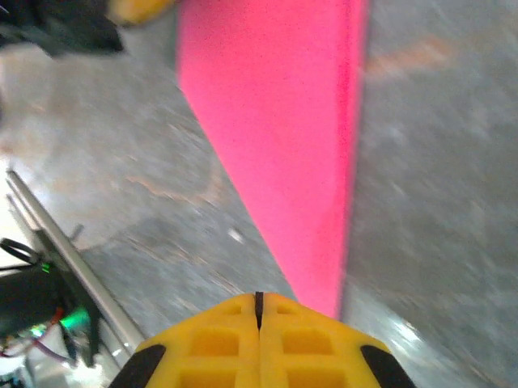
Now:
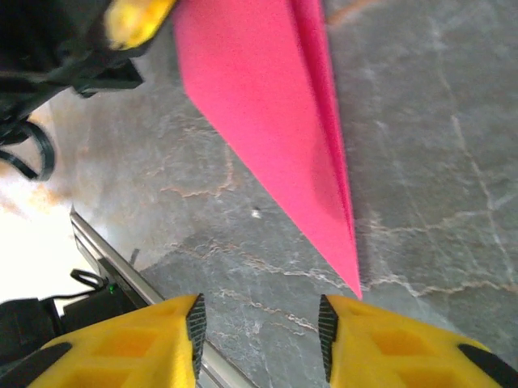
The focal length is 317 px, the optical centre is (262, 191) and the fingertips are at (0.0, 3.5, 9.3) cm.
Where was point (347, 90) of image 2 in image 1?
[370, 143]
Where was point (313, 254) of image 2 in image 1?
[290, 291]
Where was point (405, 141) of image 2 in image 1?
[417, 211]
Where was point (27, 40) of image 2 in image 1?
out of view
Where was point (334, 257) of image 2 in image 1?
[312, 299]
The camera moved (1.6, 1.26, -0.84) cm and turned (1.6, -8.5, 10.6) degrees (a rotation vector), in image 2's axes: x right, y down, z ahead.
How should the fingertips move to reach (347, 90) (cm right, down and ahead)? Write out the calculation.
In image 1: (370, 143)
Lens distortion: small
Without the rotation = (370, 143) rotated by (-1.6, 8.5, -10.6) degrees = (414, 125)
Shift in x = 414 − 347 = 67 px
Pixels from centre = 414 − 262 = 152 px
Depth = (focal length × move right − pixels from centre × move ahead) ÷ shift = (317 × 1.6 − 152 × (-0.84)) ÷ 67 = (507.2 − (-127.68)) ÷ 67 = 634.88 ÷ 67 = 9.5 cm
Right of the camera = (x − centre x) × depth ÷ focal length = (347 − 262) × 9.5 ÷ 317 = 2.5 cm
Down from the camera = (y − centre y) × depth ÷ focal length = (90 − 191) × 9.5 ÷ 317 = -3.0 cm
Offset = (right, down, depth) − fingertips = (2.5, -3.0, 9.5) − (0.0, 3.5, 9.3) = (2.5, -6.5, 0.2) cm
Would closing now pinch that exact spot? no
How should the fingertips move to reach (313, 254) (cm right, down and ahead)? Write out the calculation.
In image 1: (290, 291)
Lens distortion: small
Without the rotation = (290, 291) rotated by (-1.6, 8.5, -10.6) degrees = (358, 292)
Shift in x = 358 − 313 = 45 px
Pixels from centre = 358 − 262 = 96 px
Depth = (focal length × move right − pixels from centre × move ahead) ÷ shift = (317 × 1.6 − 96 × (-0.84)) ÷ 45 = (507.2 − (-80.64)) ÷ 45 = 587.84 ÷ 45 = 13.1 cm
Right of the camera = (x − centre x) × depth ÷ focal length = (313 − 262) × 13.1 ÷ 317 = 2.1 cm
Down from the camera = (y − centre y) × depth ÷ focal length = (254 − 191) × 13.1 ÷ 317 = 2.6 cm
Offset = (right, down, depth) − fingertips = (2.1, 2.6, 13.1) − (0.0, 3.5, 9.3) = (2.1, -0.9, 3.8) cm
Would closing now pinch that exact spot? no
